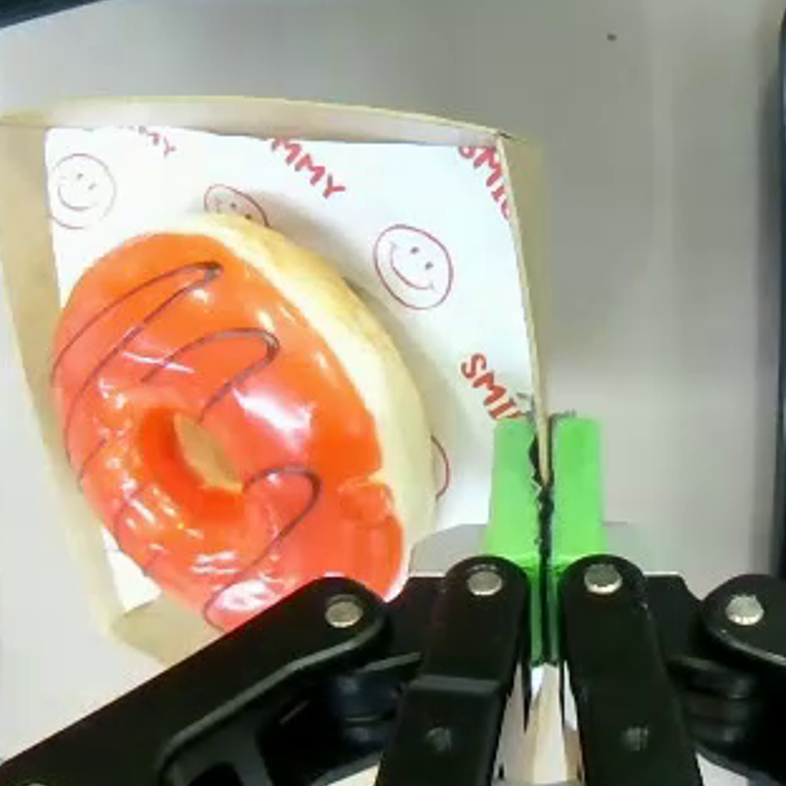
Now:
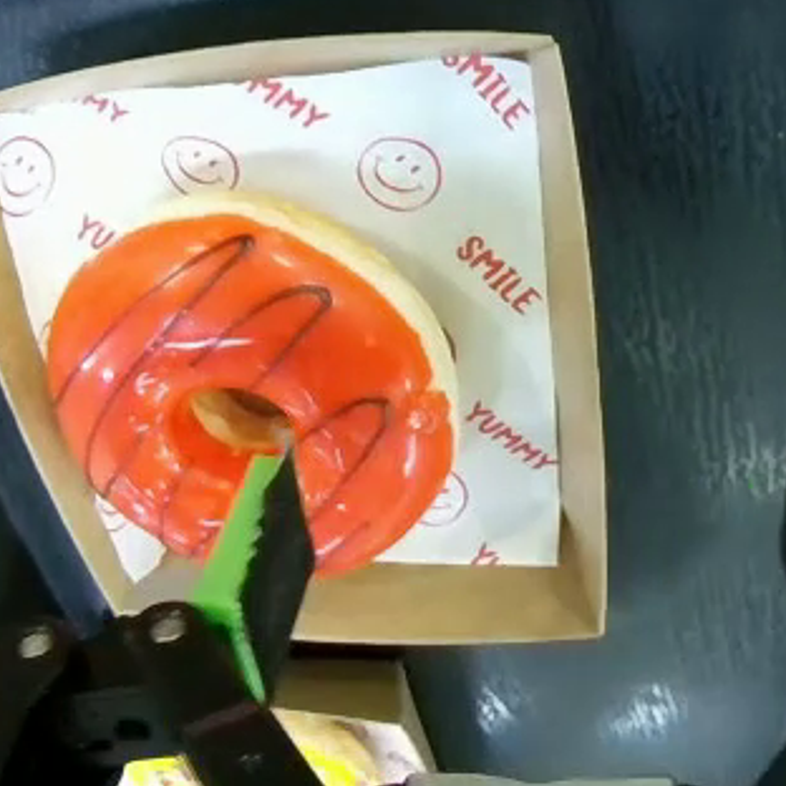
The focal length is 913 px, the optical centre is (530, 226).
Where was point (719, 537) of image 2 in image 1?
out of view
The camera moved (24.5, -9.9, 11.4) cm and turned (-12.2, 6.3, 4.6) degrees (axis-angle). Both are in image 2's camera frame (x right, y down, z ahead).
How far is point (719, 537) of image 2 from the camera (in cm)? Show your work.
Same point in image 1: out of view, so can't triangulate
Depth ≈ 23.7 cm
